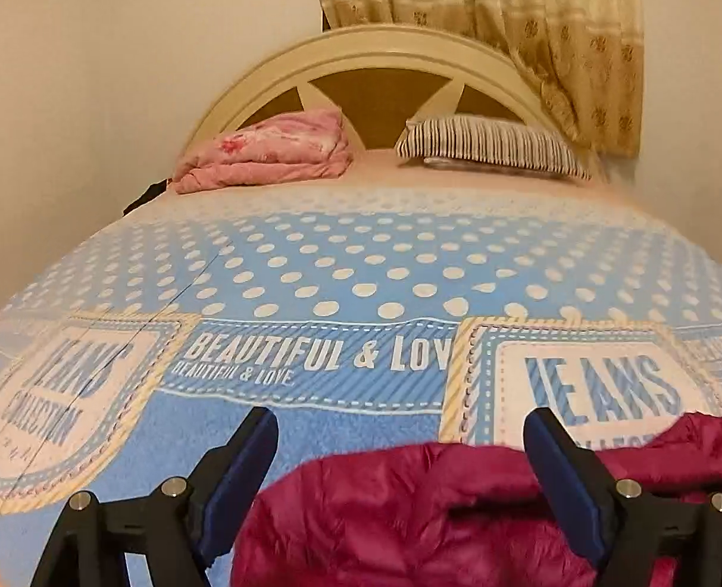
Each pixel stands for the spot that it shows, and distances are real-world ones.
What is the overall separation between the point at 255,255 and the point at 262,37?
50.32 inches

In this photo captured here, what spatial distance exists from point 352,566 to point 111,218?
2.171m

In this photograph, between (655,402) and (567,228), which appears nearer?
(655,402)

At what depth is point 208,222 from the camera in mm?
752

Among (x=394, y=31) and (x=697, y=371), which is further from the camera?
(x=394, y=31)

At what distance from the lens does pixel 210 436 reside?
0.862ft

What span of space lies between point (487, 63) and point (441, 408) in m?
1.398

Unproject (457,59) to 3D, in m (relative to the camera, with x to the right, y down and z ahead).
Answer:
(0.349, -0.919, 1.182)

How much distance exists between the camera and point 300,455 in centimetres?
25.0

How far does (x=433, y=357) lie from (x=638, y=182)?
1670 millimetres

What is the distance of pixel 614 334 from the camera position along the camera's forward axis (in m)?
0.352

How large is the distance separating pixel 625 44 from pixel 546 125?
0.585 meters

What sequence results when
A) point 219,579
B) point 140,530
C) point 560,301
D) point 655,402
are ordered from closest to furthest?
point 140,530, point 219,579, point 655,402, point 560,301

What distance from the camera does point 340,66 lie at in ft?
4.138

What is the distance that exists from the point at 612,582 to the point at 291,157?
1.131 meters

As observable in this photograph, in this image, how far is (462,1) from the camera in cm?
106.0

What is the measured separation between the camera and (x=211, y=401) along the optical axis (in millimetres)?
297

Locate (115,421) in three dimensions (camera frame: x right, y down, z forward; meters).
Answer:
(-0.234, 0.114, 0.270)

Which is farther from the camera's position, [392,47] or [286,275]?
[392,47]

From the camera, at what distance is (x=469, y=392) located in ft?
0.970

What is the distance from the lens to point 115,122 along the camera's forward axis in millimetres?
1468

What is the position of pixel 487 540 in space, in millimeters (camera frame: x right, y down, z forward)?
(64, 131, 153)

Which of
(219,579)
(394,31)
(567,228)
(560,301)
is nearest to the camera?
(219,579)
